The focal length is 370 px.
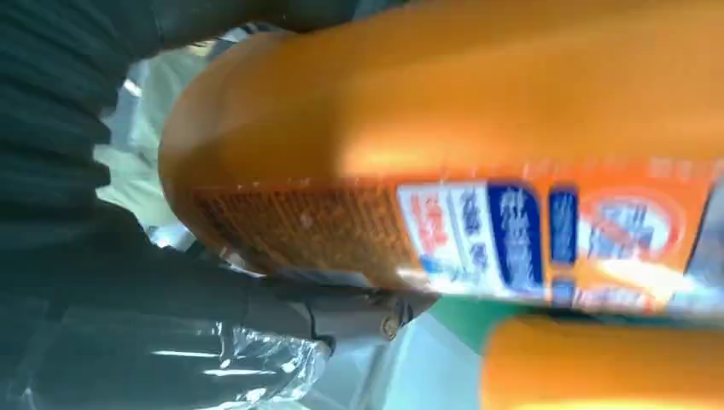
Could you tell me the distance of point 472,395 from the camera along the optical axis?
123.7cm

